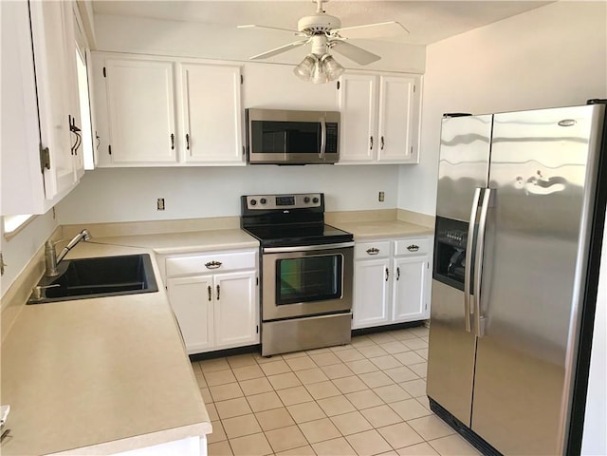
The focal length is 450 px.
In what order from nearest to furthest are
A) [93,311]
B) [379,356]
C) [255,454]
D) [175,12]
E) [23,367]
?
[23,367], [93,311], [255,454], [175,12], [379,356]

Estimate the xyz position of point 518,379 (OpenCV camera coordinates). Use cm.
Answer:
(100, 70, 210)

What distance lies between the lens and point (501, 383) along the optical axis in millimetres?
2189

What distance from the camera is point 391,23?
2076 millimetres

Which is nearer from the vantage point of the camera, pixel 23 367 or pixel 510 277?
pixel 23 367

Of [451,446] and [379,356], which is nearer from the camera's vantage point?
[451,446]

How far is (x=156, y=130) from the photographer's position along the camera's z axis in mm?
3195

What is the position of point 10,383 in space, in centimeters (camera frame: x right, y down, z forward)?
(-81, 43, 125)

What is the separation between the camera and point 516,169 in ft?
6.67

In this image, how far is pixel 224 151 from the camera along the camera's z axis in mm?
3379

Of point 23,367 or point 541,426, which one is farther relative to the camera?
point 541,426

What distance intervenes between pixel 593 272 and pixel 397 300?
2.10m

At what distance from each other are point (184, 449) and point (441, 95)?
134 inches

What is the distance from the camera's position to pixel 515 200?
2.04 meters

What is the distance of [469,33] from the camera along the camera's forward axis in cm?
340

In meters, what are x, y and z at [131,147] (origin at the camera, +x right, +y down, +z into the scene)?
(-1.20, -0.56, 3.16)

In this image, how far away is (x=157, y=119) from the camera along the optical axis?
3.19 m

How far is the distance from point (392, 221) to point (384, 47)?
1530 millimetres

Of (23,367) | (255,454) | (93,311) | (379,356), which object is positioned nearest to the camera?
(23,367)

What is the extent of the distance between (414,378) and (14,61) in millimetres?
2960

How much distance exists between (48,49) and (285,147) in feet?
7.83

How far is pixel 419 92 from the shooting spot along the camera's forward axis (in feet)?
12.9

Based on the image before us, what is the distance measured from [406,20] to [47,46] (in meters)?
2.61
